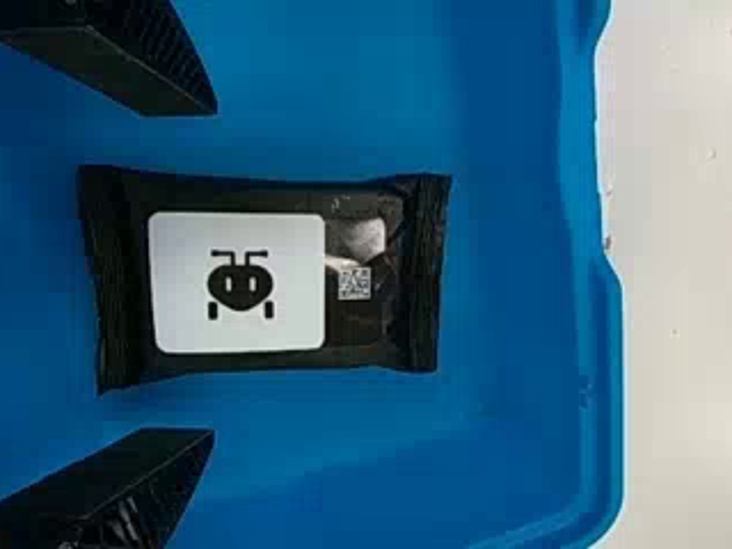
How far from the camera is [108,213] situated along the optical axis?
0.193 meters

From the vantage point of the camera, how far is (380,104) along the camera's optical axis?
212mm

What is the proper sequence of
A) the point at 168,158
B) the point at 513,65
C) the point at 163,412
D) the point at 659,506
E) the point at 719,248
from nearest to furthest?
the point at 513,65 → the point at 168,158 → the point at 163,412 → the point at 719,248 → the point at 659,506

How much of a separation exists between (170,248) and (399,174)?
3.80 inches

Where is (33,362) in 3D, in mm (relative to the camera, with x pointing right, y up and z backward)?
(-133, -35, -209)

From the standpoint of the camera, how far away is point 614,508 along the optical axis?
19.7cm

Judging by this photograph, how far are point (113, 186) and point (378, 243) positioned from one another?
0.102m

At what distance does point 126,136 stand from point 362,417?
16.2 centimetres

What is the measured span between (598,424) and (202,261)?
0.554ft

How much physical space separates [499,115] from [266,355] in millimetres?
136

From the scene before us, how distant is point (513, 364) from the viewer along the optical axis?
0.233m

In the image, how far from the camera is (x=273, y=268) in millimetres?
200

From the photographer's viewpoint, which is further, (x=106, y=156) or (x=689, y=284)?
(x=689, y=284)

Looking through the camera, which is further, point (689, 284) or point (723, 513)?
point (723, 513)

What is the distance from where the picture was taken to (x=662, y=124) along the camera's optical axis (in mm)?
241

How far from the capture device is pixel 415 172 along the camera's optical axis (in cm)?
22.2

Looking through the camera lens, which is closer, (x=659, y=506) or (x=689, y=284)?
(x=689, y=284)

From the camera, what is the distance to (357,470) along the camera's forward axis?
24.7 centimetres

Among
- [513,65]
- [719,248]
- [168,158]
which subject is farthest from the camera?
[719,248]

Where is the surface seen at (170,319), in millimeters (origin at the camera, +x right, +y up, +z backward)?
(-75, -17, -199)

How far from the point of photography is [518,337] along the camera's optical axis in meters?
0.224

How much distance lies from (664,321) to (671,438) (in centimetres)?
8.2

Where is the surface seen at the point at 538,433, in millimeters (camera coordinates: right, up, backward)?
(81, -75, -226)
